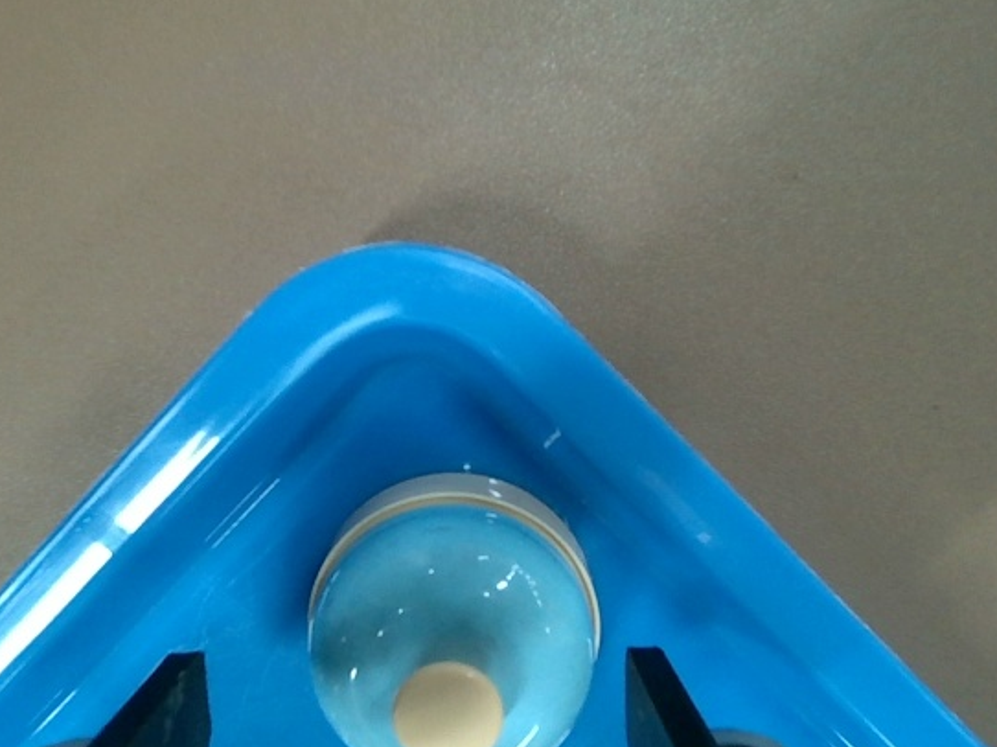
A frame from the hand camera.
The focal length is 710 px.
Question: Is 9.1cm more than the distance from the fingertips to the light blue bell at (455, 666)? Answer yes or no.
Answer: Yes

